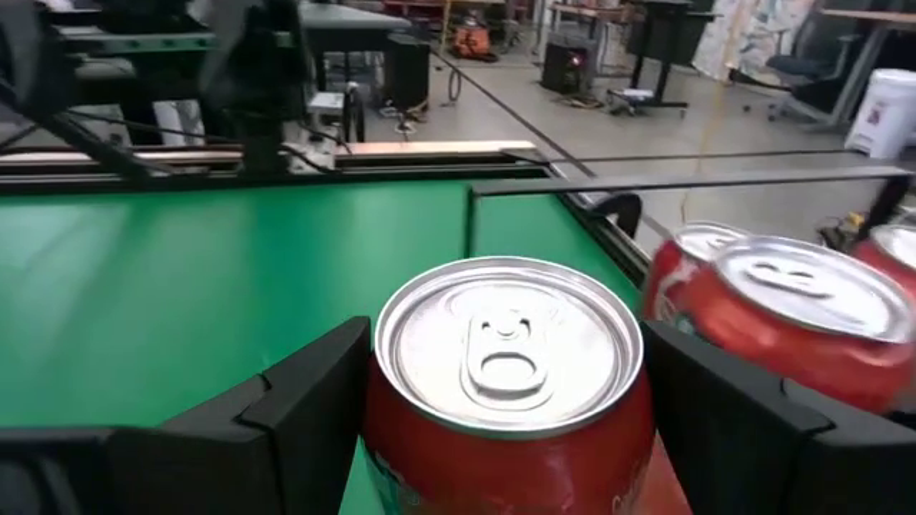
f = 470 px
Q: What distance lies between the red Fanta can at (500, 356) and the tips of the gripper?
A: approximately 0.8 in
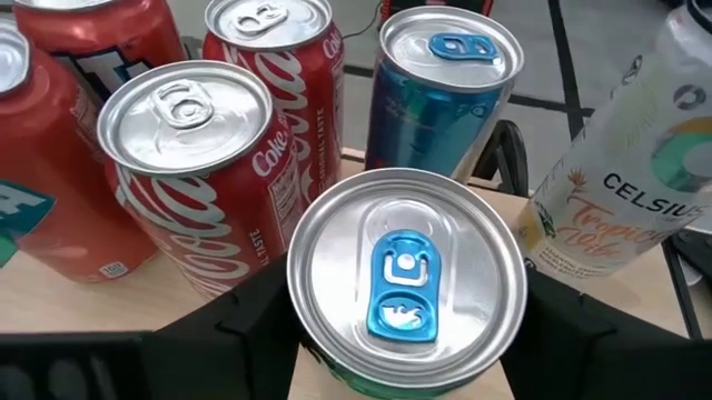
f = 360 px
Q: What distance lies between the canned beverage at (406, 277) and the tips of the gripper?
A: approximately 1.2 in
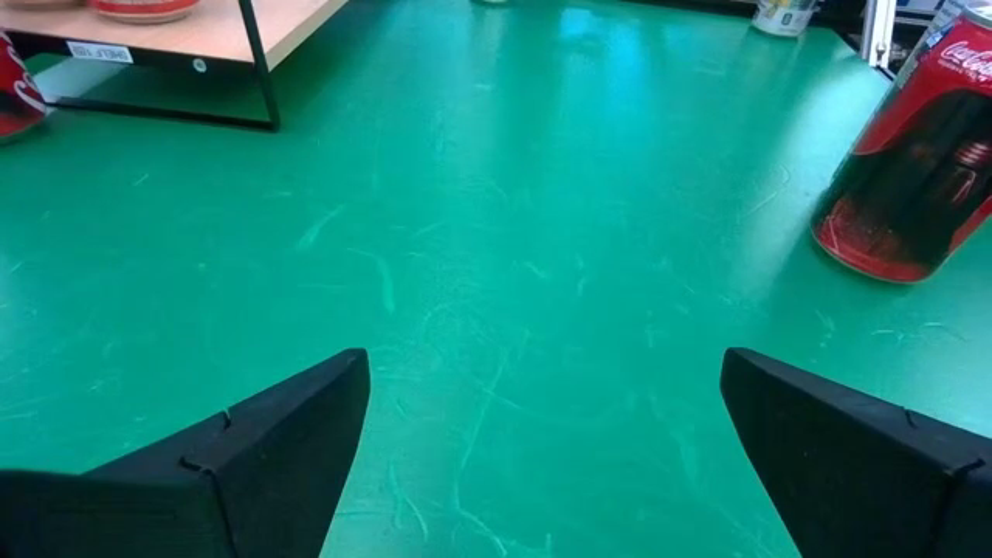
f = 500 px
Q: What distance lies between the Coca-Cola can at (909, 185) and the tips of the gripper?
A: approximately 9.9 in
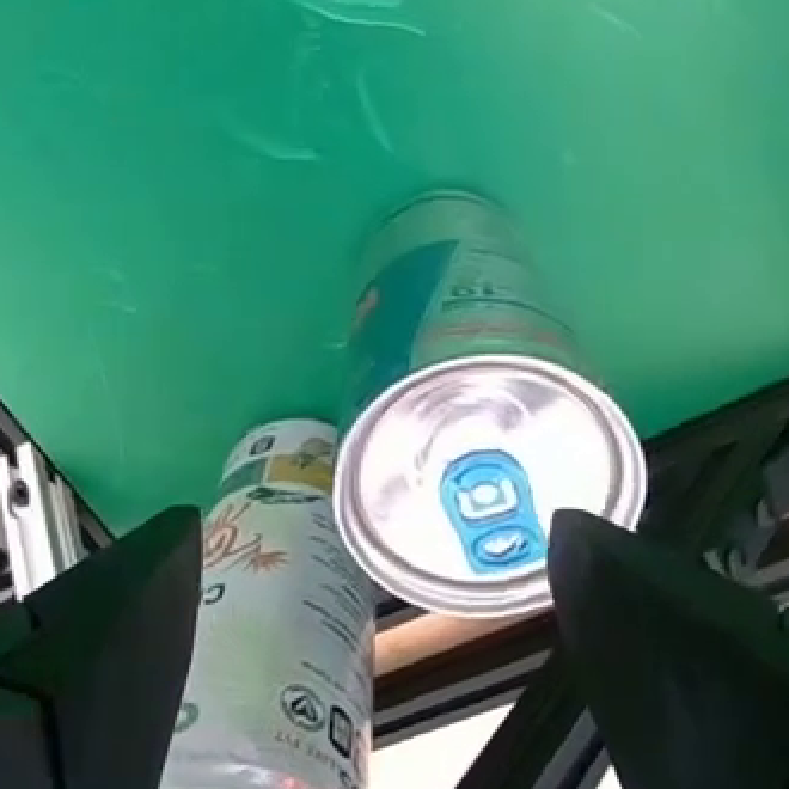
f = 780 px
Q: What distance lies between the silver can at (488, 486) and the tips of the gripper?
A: approximately 1.2 in
